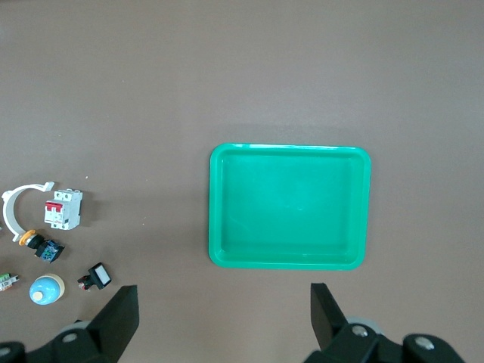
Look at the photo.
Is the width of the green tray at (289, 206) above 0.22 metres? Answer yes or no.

Yes

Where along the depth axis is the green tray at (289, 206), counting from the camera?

I'd estimate 0.637 metres.

